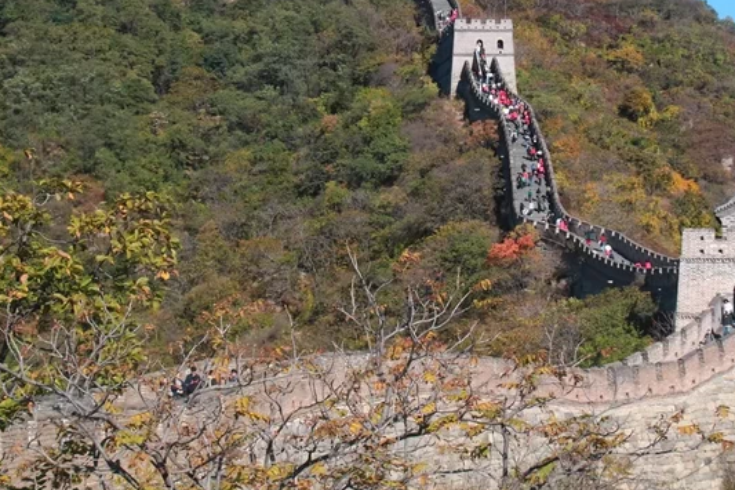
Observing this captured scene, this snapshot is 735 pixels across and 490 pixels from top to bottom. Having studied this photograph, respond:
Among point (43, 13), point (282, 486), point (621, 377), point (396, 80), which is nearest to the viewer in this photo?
point (282, 486)

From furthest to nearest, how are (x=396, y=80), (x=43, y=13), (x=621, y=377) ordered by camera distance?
(x=43, y=13) > (x=396, y=80) > (x=621, y=377)

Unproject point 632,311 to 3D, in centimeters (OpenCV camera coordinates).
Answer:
(532, 133, 2676)

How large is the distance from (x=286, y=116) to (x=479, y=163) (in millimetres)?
15244

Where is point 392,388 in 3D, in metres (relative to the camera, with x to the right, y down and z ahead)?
(0.18, 1.05, 9.72)

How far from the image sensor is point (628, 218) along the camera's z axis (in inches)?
1365

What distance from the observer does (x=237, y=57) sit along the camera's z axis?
5927 centimetres

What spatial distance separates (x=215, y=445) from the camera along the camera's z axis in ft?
30.4

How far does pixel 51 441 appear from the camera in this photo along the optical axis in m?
13.8

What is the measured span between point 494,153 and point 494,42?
9.16m

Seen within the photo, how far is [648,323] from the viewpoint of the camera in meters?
26.4

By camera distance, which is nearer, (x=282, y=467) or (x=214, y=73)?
(x=282, y=467)

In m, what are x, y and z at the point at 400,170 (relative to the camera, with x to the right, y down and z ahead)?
(1.06, -2.39, 42.37)

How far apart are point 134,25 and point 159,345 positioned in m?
37.3

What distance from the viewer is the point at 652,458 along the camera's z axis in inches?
835

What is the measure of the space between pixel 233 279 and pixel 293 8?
98.3 feet

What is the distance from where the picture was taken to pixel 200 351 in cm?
2290

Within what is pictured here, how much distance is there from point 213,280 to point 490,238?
24.9ft

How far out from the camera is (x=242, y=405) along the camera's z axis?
9078mm

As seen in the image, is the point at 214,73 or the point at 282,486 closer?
the point at 282,486

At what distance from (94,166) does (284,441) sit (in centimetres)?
3922

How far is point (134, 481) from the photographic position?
8.54 metres

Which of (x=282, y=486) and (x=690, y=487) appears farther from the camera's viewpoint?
(x=690, y=487)
